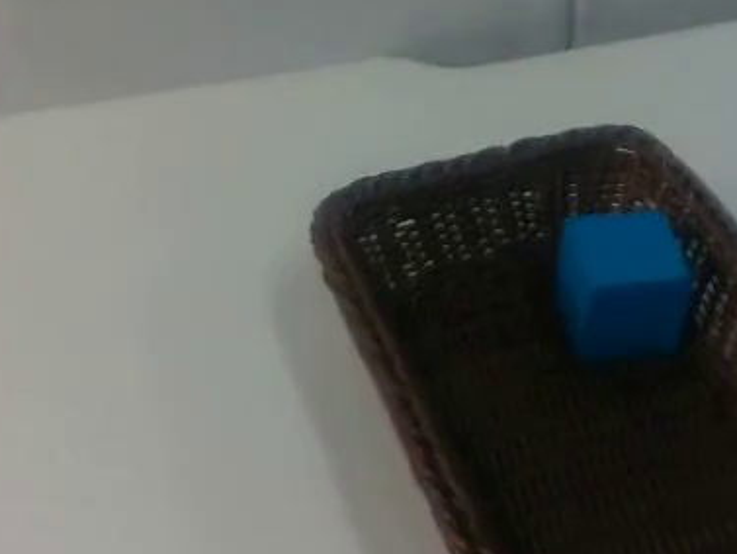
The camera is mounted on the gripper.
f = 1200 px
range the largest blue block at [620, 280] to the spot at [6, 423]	0.296 m.
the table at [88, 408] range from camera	0.585 m.
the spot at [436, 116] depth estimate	0.755 m.
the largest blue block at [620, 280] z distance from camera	0.536 m.
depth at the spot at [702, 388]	0.557 m.
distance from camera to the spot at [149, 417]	0.579 m.
